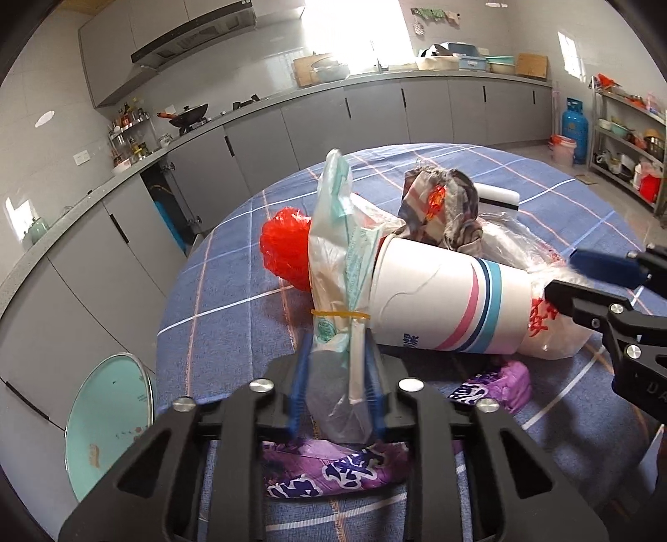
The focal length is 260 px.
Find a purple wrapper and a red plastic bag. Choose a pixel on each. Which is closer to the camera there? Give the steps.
Purple wrapper: pixel (304, 467), depth ≈ 9.1 cm
Red plastic bag: pixel (283, 239), depth ≈ 16.8 cm
Compare the depths: 9.1 < 16.8
Closer: purple wrapper
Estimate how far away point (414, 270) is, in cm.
12.2
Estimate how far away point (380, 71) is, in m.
1.651
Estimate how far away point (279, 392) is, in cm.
7.6
